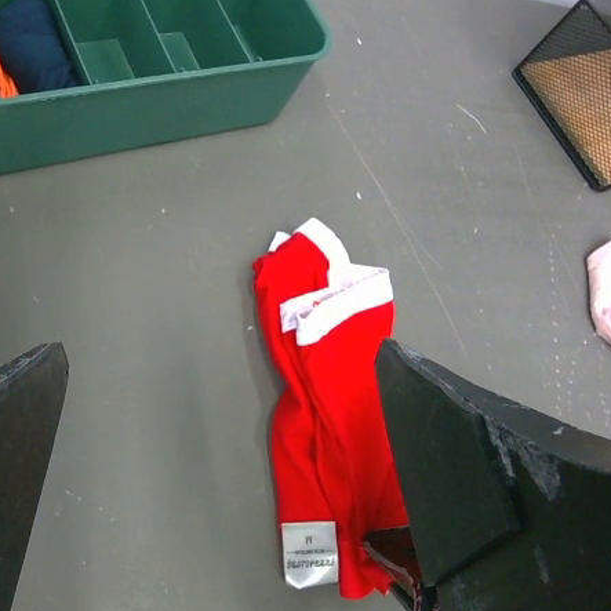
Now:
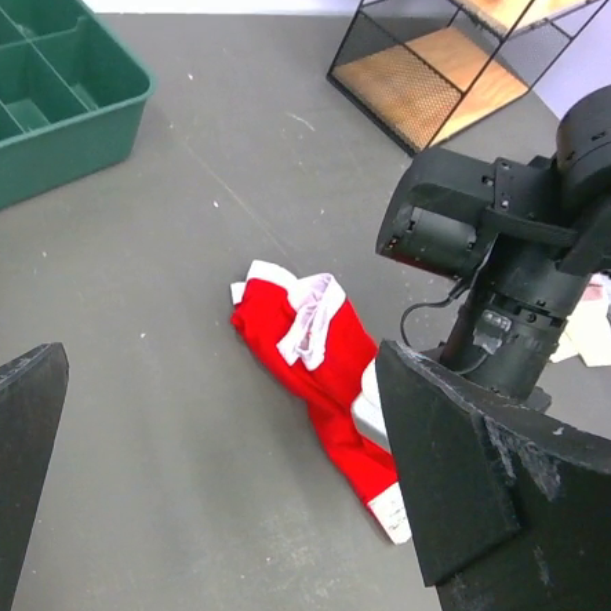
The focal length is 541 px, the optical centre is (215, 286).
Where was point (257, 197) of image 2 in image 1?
[406, 198]
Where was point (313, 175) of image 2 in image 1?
[474, 186]
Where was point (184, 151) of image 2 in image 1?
[335, 126]
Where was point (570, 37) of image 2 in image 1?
out of view
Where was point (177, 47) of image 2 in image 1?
[351, 4]
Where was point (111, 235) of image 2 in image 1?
[237, 205]
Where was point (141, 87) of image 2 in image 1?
[313, 46]
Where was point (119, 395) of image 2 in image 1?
[210, 389]
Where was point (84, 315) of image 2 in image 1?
[192, 289]
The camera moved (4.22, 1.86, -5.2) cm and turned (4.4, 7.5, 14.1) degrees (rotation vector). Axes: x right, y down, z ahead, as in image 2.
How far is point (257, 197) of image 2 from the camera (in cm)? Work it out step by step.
Same point in image 1: (406, 198)
Lens distortion: small
With the camera's turn undone = (406, 198) rotated by (-4.4, -7.5, -14.1) degrees = (308, 209)
Shift in x = 308 − 257 = 51 px
Pixels from centre = 308 − 215 = 93 px
Depth = (focal length × move right − pixels from centre × move ahead) ÷ shift = (541 × 4.22 − 93 × (-5.2)) ÷ 51 = (2283.02 − (-483.6)) ÷ 51 = 2766.62 ÷ 51 = 54.2 cm
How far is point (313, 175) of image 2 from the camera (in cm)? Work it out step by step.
Same point in image 1: (474, 186)
Lens distortion: small
With the camera's turn undone = (474, 186) rotated by (-4.4, -7.5, -14.1) degrees = (365, 184)
Shift in x = 365 − 313 = 52 px
Pixels from centre = 365 − 215 = 150 px
Depth = (focal length × move right − pixels from centre × move ahead) ÷ shift = (541 × 4.22 − 150 × (-5.2)) ÷ 52 = (2283.02 − (-780)) ÷ 52 = 3063.02 ÷ 52 = 58.9 cm
